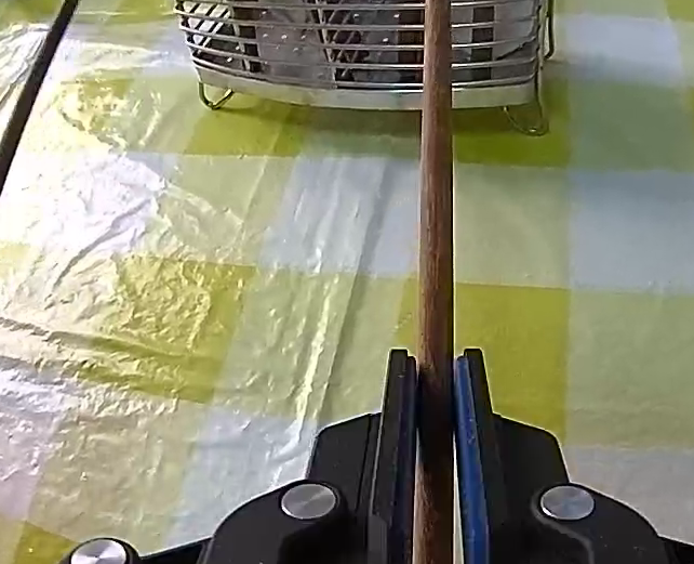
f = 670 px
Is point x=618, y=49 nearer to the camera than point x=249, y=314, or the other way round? Point x=249, y=314
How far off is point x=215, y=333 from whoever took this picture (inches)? About 9.3 in
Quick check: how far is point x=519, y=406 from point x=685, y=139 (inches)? About 5.5 in
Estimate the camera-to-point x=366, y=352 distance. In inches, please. About 8.7 in
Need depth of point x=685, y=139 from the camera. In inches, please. About 9.8 in
